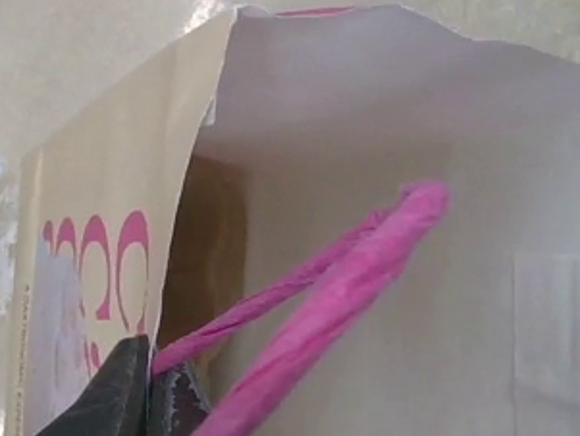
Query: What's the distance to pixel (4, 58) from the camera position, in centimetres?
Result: 43.2 centimetres from the camera.
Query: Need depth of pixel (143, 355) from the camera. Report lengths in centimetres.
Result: The depth is 12.8 centimetres.
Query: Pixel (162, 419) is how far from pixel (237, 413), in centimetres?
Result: 1.2 centimetres or so.
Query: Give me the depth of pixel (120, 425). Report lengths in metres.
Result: Maybe 0.094 metres.
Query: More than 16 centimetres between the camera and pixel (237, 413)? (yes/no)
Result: no
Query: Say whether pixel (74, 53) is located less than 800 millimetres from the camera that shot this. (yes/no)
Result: yes
